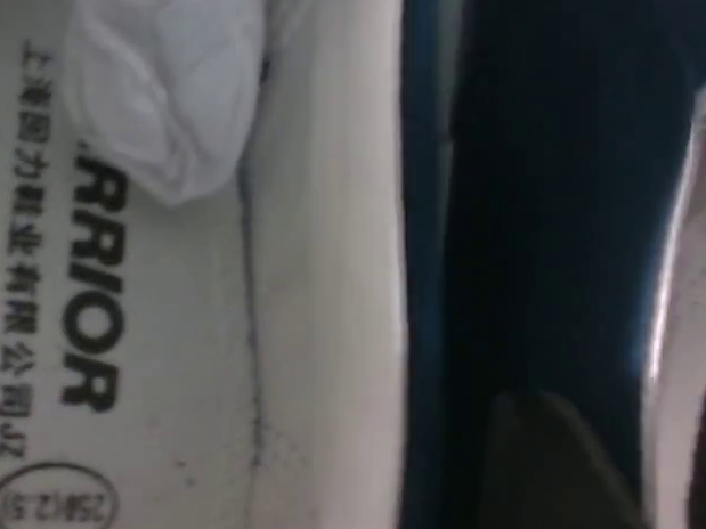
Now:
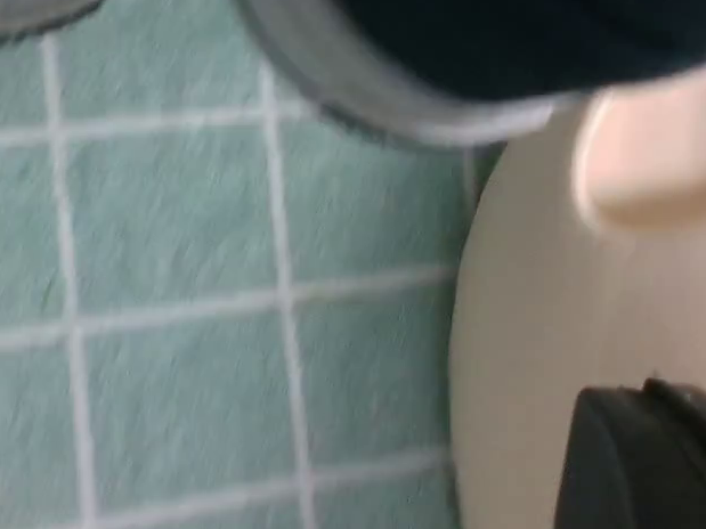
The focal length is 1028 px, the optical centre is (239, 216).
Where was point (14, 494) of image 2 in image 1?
out of view
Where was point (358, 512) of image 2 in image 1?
out of view
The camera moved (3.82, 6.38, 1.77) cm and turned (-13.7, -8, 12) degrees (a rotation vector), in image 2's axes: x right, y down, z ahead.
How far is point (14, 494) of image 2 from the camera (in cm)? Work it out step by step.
Match in image 1: out of view, so can't triangulate
Estimated depth ≈ 21.5 cm
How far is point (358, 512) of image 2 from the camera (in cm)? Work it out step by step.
Match in image 1: out of view, so can't triangulate
Estimated depth ≈ 23.4 cm
